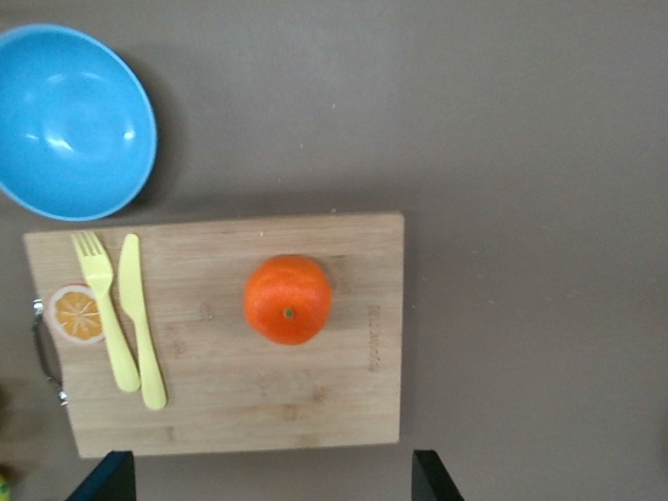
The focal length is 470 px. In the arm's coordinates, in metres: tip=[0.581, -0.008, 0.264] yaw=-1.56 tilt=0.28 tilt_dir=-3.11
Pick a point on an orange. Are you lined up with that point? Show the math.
Orange: at (289, 292)
Spot straight below the gripper: (289, 244)
Offset right in the picture ~ 0.000 m
Offset up in the picture ~ -0.021 m
Picture right, in the arm's axes = (cos(yaw), sin(yaw)) = (cos(-1.56), sin(-1.56)) = (0.011, -1.000)
Picture up, in the arm's axes = (-sin(yaw), cos(yaw)) = (1.000, 0.011)
Move = offset right * picture right + offset up * picture up = 0.000 * (0.011, -1.000) + (-0.021) * (1.000, 0.011) = (-0.021, 0.000) m
Goal = tip + move = (0.581, -0.008) + (-0.021, 0.000) = (0.560, -0.008) m
Length of the move = sqrt((-0.021)**2 + 0.000**2) = 0.021 m
Lined up (within 0.02 m)? 0.021 >= 0.02, so no
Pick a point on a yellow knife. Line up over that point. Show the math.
Yellow knife: at (129, 271)
Spot straight below the gripper: (289, 244)
Offset right in the picture ~ -0.142 m
Offset up in the picture ~ -0.018 m
Picture right, in the arm's axes = (cos(yaw), sin(yaw)) = (cos(-1.56), sin(-1.56)) = (0.011, -1.000)
Picture up, in the arm's axes = (-sin(yaw), cos(yaw)) = (1.000, 0.011)
Move = offset right * picture right + offset up * picture up = -0.142 * (0.011, -1.000) + (-0.018) * (1.000, 0.011) = (-0.020, 0.142) m
Goal = tip + move = (0.581, -0.008) + (-0.020, 0.142) = (0.561, 0.134) m
Length of the move = sqrt((-0.020)**2 + 0.142**2) = 0.143 m
Lined up before moving (within 0.02 m)? 0.143 >= 0.02, so no
